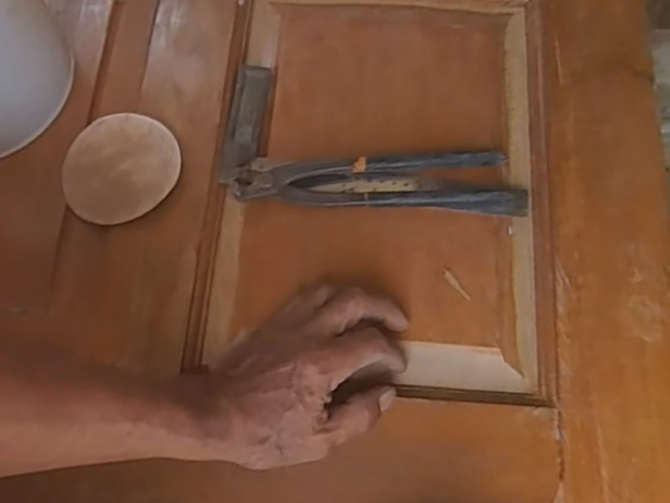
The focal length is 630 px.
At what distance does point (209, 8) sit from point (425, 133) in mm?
222

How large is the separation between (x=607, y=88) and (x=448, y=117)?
0.140 meters

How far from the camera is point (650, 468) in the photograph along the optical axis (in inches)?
17.28

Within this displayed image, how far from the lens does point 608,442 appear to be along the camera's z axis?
0.446 meters

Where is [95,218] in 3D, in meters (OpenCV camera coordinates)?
(-0.190, -0.026, 0.496)

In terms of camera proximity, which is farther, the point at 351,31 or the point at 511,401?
the point at 351,31

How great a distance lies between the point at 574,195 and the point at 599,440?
0.629ft

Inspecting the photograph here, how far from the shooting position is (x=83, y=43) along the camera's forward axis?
0.567 metres

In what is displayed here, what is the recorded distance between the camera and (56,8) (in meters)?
0.575

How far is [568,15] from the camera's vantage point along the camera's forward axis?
22.72 inches

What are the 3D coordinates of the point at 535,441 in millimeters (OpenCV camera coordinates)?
(141, 133, 441)

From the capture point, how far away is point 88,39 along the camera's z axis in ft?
1.862

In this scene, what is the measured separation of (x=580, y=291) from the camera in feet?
1.572

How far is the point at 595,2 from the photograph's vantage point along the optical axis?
58.0 centimetres

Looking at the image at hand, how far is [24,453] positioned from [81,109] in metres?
0.351

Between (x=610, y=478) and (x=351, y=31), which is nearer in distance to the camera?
(x=610, y=478)

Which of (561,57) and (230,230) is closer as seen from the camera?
(230,230)

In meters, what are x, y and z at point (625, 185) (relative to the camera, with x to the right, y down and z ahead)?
(0.239, -0.054, 0.516)

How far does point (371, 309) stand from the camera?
43.7 centimetres

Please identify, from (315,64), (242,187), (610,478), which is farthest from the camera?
(315,64)

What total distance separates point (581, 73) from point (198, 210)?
13.95 inches

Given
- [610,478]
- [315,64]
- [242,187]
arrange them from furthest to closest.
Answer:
1. [315,64]
2. [242,187]
3. [610,478]

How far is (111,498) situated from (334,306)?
0.649 ft
